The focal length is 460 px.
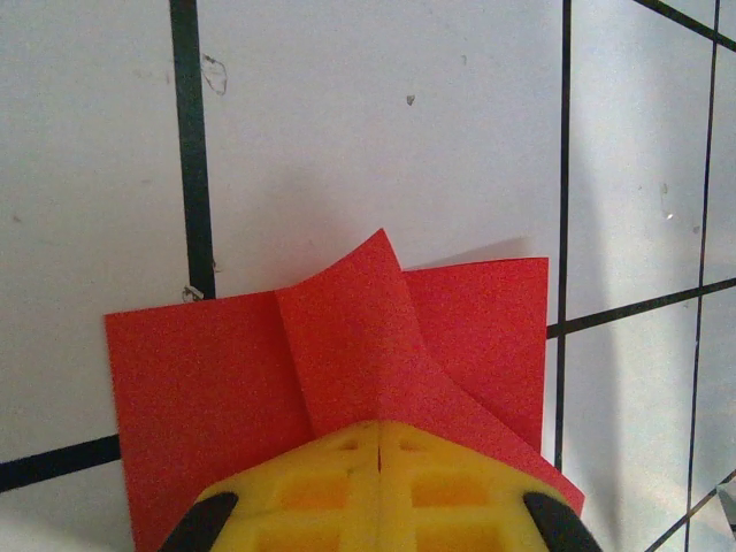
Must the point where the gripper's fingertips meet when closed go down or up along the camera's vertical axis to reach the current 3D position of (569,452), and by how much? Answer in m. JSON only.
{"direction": "down", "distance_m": 0.020}

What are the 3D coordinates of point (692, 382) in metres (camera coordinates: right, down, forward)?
(0.138, 0.044, 0.190)

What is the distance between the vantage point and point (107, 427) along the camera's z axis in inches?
2.63

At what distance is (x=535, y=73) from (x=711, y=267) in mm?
137

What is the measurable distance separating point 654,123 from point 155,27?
15.6 centimetres

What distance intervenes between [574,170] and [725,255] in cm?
12.4

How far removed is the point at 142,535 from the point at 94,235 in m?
0.047

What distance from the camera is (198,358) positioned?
7.2 centimetres

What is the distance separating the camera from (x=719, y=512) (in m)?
0.221

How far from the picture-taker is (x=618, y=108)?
13.9cm

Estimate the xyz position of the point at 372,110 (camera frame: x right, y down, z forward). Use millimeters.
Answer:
(1, -33, 88)

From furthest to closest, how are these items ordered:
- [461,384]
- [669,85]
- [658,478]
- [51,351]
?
1. [658,478]
2. [669,85]
3. [461,384]
4. [51,351]

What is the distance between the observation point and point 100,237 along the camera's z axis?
0.211 feet

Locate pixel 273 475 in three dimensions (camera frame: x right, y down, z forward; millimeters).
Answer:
(-14, 30, 69)

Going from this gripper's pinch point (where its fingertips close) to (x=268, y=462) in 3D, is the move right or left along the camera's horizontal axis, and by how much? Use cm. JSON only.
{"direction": "left", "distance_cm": 1.7}

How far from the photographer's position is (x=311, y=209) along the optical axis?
0.083 m

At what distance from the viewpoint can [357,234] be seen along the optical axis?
89mm

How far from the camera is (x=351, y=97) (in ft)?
0.281

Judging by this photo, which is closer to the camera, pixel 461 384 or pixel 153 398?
pixel 153 398

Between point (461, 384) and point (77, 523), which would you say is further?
point (461, 384)

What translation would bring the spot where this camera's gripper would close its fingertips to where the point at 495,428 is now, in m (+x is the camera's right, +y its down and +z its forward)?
(0.029, 0.001, 0.014)

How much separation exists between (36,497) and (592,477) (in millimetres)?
152

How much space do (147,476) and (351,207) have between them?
57 mm

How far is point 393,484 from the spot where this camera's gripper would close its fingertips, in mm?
28

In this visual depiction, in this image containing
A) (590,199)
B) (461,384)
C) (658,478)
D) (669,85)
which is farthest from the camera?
(658,478)

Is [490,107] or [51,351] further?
[490,107]

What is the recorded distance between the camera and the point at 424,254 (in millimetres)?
99
